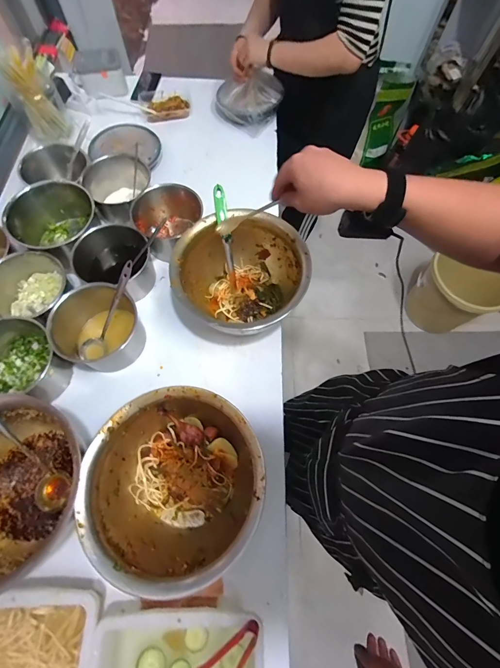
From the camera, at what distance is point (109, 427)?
0.510 meters

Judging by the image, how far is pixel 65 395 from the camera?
662 mm

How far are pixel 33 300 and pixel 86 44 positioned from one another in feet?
3.740

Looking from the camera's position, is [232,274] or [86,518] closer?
[86,518]

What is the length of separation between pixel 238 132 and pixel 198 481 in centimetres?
99.6

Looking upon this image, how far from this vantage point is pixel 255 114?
0.917 m

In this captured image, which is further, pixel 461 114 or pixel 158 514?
pixel 461 114

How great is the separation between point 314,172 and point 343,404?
41.4 cm

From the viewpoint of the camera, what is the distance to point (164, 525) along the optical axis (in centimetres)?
56.7

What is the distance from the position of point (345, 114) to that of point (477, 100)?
2.308 feet

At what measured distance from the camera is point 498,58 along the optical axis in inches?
51.36

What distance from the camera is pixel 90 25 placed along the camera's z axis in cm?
116.2

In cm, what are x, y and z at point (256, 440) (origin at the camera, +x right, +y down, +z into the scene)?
(1.0, 17.5, 49.9)

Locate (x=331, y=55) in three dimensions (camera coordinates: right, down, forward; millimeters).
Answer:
(209, -713, 780)

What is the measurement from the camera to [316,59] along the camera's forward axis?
796mm

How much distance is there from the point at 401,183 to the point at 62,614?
0.786m

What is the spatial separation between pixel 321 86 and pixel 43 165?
0.838 metres

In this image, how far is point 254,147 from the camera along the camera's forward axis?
3.151 ft

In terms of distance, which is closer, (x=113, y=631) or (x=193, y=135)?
(x=113, y=631)

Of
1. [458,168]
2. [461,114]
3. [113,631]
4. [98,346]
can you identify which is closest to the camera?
[113,631]

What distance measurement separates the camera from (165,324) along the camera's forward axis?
2.427 ft

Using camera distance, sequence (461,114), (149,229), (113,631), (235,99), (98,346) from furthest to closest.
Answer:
(461,114) > (235,99) > (149,229) > (98,346) > (113,631)

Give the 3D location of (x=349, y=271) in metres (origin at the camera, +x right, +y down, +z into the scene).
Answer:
(0.555, -0.350, 1.690)
